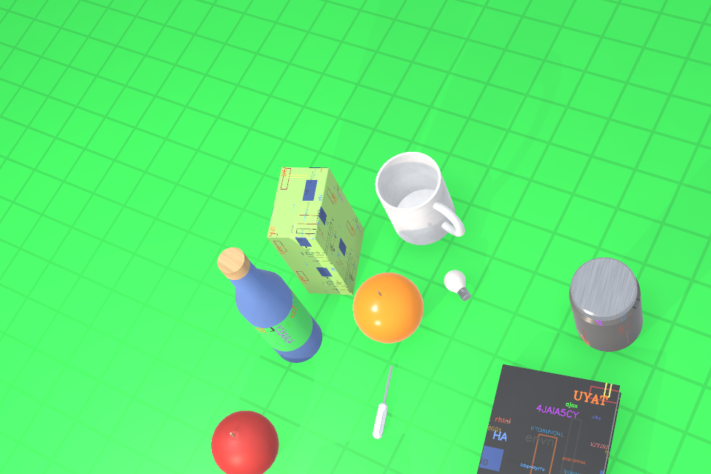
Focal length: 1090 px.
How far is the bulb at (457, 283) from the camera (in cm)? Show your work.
Physical size ≈ 3.9 cm
Endpoints: (447, 273), (470, 296)
Size in pixels = √((470 - 447)² + (296 - 273)²) = 33 px
Depth = focal length · physical size / size in pixels = 1090 · 3.9 / 33 = 128.8 cm
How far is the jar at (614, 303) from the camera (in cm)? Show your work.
Physical size ≈ 7.1 cm
Endpoints: (572, 308), (640, 301)
Size in pixels = √((640 - 572)² + (308 - 301)²) = 68 px
Depth = focal length · physical size / size in pixels = 1090 · 7.1 / 68 = 113.8 cm
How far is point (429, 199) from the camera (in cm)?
125.9
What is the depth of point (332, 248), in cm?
125.5
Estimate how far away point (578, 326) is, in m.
1.202
